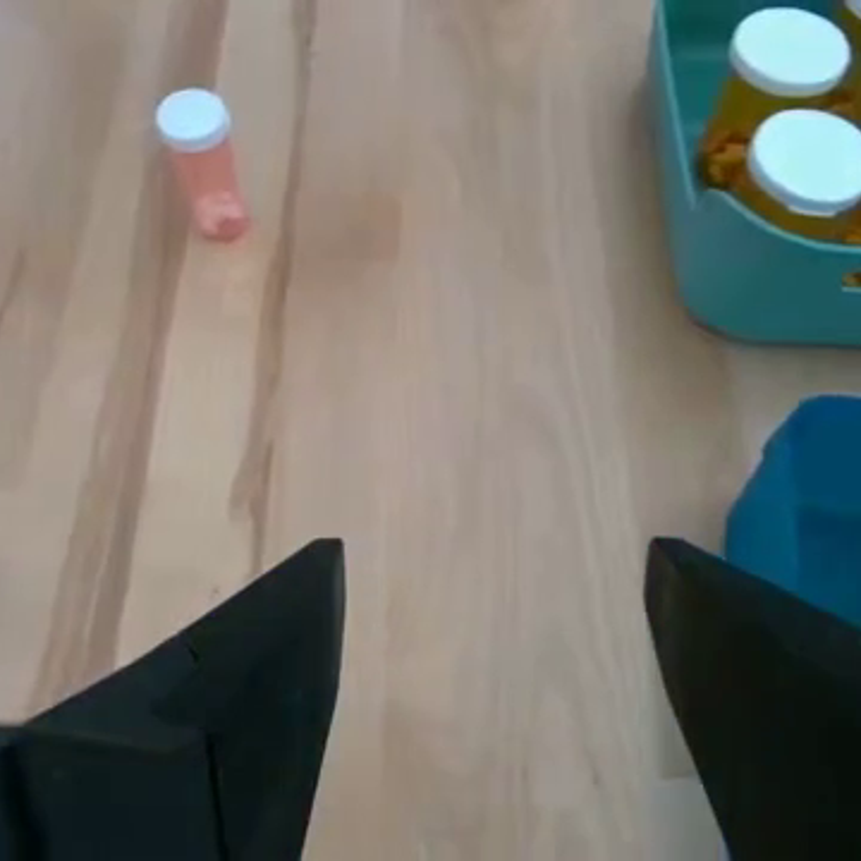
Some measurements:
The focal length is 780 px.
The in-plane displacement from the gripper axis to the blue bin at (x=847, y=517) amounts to 6.0 inches to the right and 3.0 inches down.
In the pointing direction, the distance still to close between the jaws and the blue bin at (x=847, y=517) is 6.6 inches.
